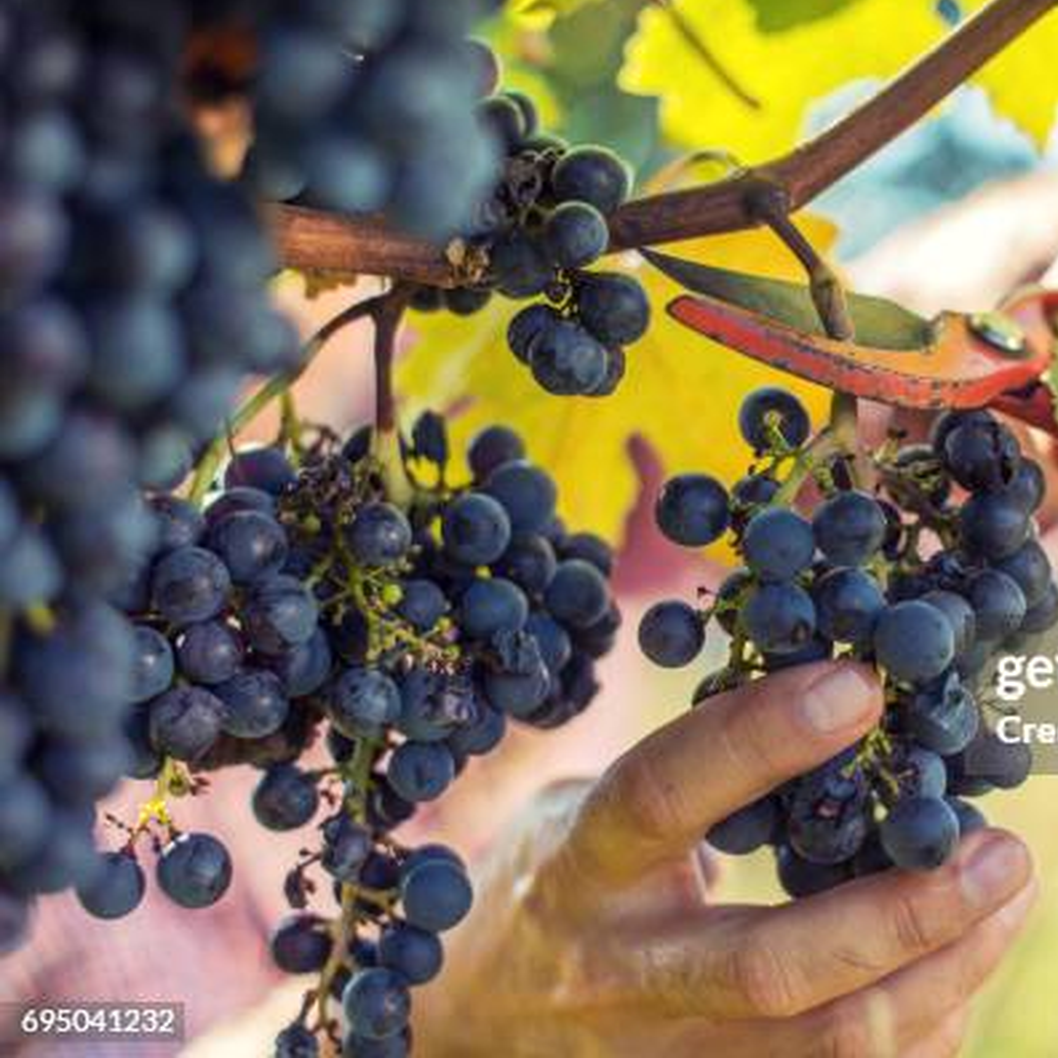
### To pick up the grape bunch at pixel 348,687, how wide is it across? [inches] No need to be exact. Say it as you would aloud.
three inches

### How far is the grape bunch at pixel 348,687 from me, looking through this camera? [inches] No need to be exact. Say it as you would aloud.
twenty inches

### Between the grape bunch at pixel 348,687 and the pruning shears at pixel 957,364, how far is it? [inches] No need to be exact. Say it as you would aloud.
five inches

